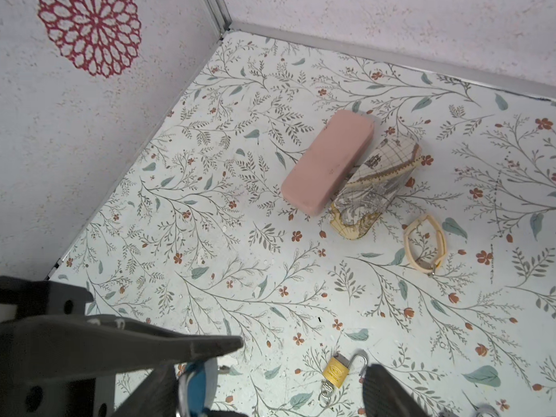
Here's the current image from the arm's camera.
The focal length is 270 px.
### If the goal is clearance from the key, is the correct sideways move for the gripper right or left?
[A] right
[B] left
[A] right

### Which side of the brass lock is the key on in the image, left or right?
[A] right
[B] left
[B] left

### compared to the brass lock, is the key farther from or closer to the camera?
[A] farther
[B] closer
[B] closer

